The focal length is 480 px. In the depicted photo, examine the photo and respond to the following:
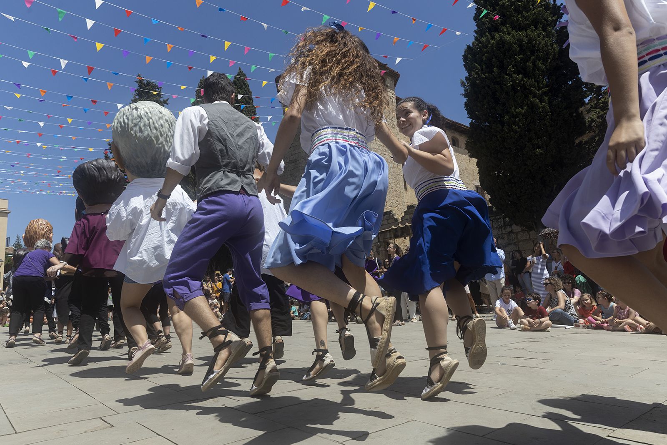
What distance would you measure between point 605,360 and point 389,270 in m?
2.01

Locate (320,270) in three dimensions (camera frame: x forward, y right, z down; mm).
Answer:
(2240, -59, 224)

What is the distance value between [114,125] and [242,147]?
179 centimetres

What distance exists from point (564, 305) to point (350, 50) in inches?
258

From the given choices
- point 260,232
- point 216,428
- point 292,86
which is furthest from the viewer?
point 260,232

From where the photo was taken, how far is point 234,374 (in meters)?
3.62

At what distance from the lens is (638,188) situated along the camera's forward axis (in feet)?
4.35

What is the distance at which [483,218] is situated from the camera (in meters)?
2.85

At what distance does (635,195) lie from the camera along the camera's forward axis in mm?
1332

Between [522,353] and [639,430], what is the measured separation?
2.40m

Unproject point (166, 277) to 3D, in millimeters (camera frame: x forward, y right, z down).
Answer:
(2670, -920, 306)

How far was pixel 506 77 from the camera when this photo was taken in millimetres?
16438

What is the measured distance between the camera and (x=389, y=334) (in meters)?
2.01

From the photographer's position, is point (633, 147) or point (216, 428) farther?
point (216, 428)

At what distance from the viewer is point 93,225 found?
485 cm

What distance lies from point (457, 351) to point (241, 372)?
1.94m

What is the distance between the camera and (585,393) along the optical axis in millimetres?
2473

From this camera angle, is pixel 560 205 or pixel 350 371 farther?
pixel 350 371

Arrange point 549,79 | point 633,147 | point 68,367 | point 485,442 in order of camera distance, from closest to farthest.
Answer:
point 633,147
point 485,442
point 68,367
point 549,79

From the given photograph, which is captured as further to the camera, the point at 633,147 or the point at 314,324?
the point at 314,324

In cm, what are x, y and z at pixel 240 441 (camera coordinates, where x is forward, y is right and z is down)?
(182, -35, 83)

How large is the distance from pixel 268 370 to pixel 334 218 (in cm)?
92

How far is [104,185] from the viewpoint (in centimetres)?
505
